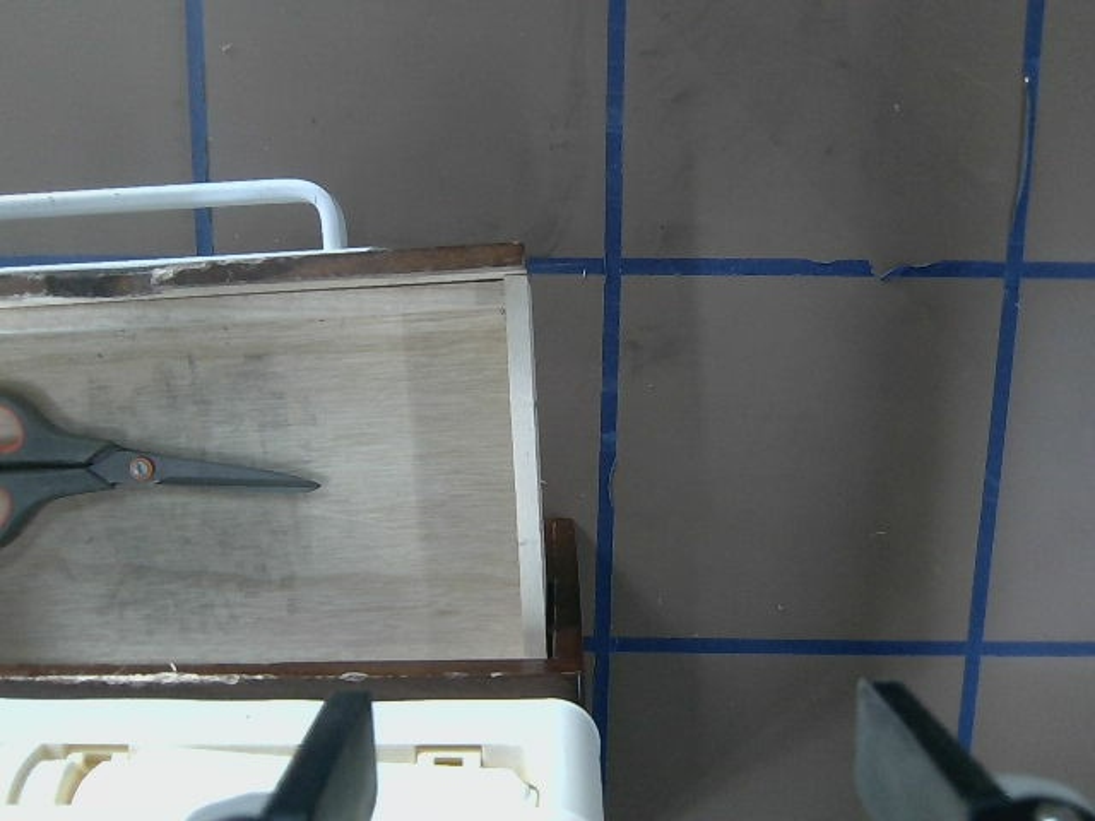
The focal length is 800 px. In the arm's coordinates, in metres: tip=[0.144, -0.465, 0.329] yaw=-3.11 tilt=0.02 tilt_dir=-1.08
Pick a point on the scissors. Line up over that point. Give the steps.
Scissors: pixel (47, 462)
Spot straight below the gripper: (579, 460)
Error right in the picture ≈ -0.243 m
Error up in the picture ≈ 0.024 m
Picture right, in the arm's axes = (cos(yaw), sin(yaw)) = (cos(-3.11), sin(-3.11)) = (-1.000, -0.032)
Picture up, in the arm's axes = (-sin(yaw), cos(yaw)) = (0.032, -1.000)
Move = error right × picture right + error up × picture up = -0.243 × (-1.000, -0.032) + 0.024 × (0.032, -1.000) = (0.244, -0.016) m
New position = tip + move = (0.144, -0.465) + (0.244, -0.016) = (0.388, -0.481) m
Distance to move = √(0.244² + (-0.016)²) = 0.245 m
Lined up already (within 0.02 m)? 0.245 ≥ 0.02, so no
